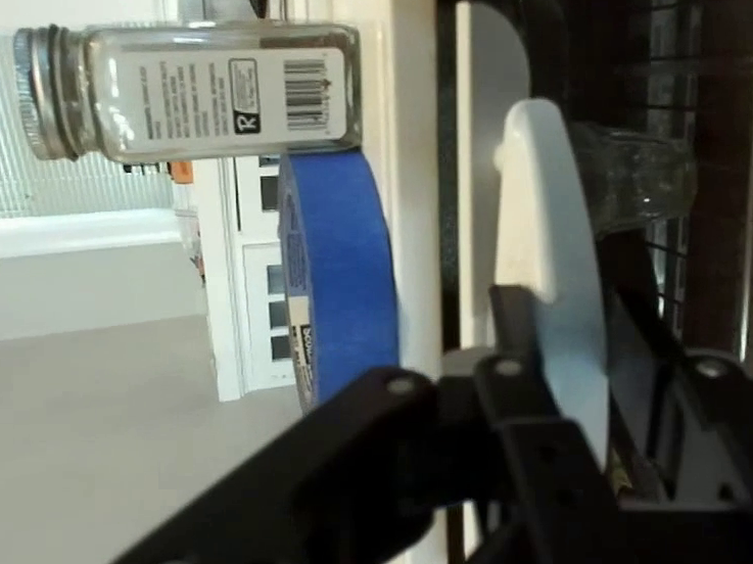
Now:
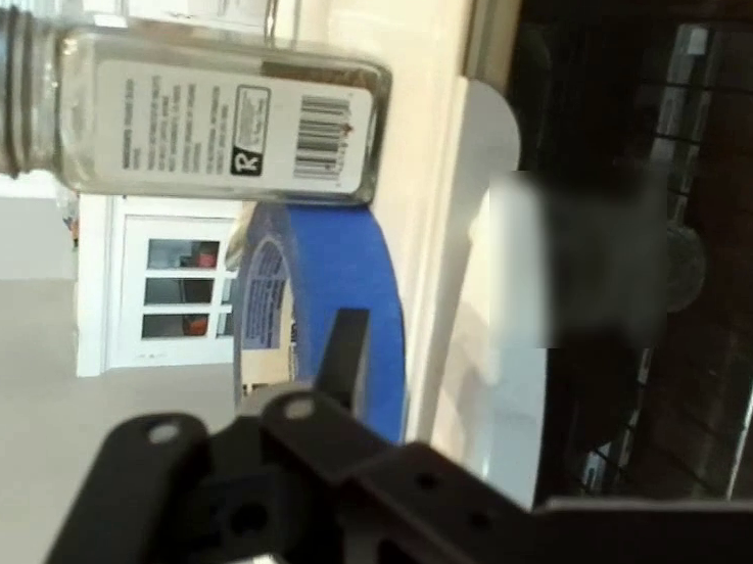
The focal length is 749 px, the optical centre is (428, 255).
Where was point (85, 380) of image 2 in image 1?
[226, 404]
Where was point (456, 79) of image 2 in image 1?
[393, 20]
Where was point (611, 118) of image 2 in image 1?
[616, 56]
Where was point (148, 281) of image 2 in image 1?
[271, 305]
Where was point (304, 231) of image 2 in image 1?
[303, 174]
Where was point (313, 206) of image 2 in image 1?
[309, 154]
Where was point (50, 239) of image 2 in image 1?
[180, 279]
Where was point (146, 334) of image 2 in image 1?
[276, 356]
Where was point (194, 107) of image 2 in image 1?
[196, 82]
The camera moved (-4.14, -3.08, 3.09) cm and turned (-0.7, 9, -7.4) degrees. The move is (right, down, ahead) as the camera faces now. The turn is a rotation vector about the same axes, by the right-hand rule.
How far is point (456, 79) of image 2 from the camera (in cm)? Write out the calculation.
In image 1: (393, 20)
Lens distortion: small
Corrected for the turn = (393, 20) rotated by (0.7, -9, 7.4) degrees = (305, -4)
Shift in x = 305 − 456 = -151 px
Pixels from centre = 305 − 428 = -123 px
Depth = (focal length × move right − pixels from centre × move ahead) ÷ shift = (749 × (-4.14) − (-123) × 3.09) ÷ (-151) = (-3100.86 − (-380.07)) ÷ (-151) = -2720.79 ÷ (-151) = 18.0 cm
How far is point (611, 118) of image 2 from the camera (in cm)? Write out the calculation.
In image 1: (616, 56)
Lens distortion: small
Corrected for the turn = (616, 56) rotated by (0.7, -9, 7.4) degrees = (519, 70)
Shift in x = 519 − 611 = -92 px
Pixels from centre = 519 − 428 = 91 px
Depth = (focal length × move right − pixels from centre × move ahead) ÷ shift = (749 × (-4.14) − 91 × 3.09) ÷ (-92) = (-3100.86 − 281.19) ÷ (-92) = -3382.05 ÷ (-92) = 36.8 cm
